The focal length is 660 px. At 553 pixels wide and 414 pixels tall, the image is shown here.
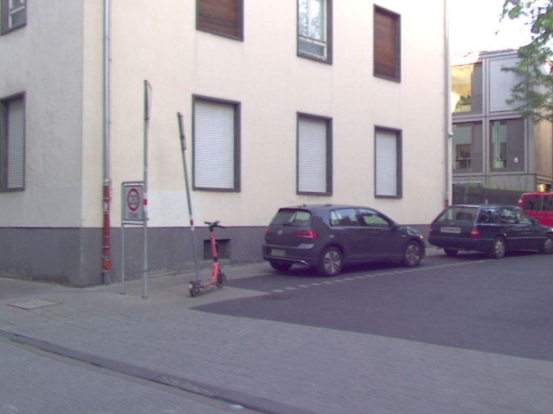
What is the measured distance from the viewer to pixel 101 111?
1332cm

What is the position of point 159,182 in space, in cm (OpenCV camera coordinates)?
(-237, -50, 1411)

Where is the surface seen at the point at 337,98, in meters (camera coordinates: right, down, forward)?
(1.71, -2.89, 18.01)

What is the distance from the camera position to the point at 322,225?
44.1ft

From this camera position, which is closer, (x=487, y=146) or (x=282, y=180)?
(x=282, y=180)

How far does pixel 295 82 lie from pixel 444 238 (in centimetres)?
560

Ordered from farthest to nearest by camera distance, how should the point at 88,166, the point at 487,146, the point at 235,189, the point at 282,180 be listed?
1. the point at 487,146
2. the point at 282,180
3. the point at 235,189
4. the point at 88,166

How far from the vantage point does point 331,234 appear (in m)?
13.6

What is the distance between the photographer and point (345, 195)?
18164mm

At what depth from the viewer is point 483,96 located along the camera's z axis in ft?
124

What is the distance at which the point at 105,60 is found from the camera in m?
13.3

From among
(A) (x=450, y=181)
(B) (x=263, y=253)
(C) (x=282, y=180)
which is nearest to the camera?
(B) (x=263, y=253)

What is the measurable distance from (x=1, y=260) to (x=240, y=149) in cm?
578

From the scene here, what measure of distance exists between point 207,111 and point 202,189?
1706 mm

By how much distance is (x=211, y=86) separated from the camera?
1512 centimetres

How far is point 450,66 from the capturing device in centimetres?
2197

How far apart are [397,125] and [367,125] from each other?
1490 millimetres

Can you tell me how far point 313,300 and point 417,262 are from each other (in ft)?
16.4

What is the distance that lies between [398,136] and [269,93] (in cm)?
536

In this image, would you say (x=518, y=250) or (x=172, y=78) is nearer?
(x=172, y=78)

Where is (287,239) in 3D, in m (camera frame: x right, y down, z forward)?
(0.26, 0.64, 13.61)

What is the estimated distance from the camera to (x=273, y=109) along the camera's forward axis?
16.4m

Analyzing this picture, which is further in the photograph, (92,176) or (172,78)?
(172,78)
